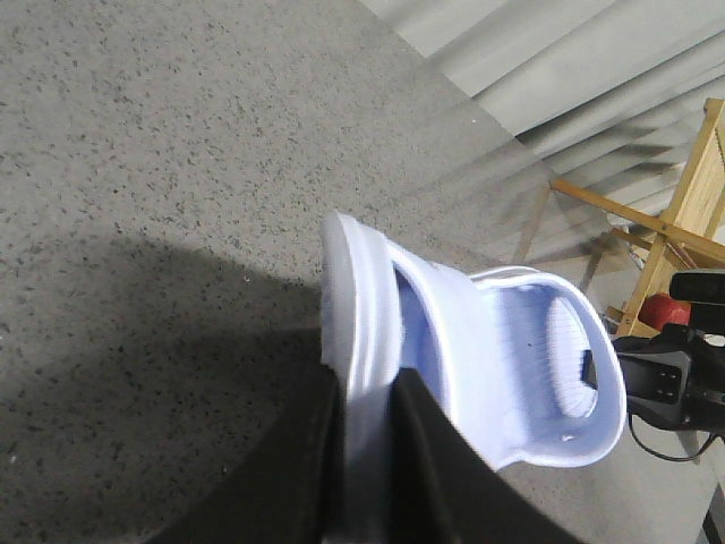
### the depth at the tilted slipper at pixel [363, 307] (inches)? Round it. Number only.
4

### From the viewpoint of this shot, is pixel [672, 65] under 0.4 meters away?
nope

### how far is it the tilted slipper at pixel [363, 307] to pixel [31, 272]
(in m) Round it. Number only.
0.14

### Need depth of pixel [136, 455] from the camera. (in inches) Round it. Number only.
8

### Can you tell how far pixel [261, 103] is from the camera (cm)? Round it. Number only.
34

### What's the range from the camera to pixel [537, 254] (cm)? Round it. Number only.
73

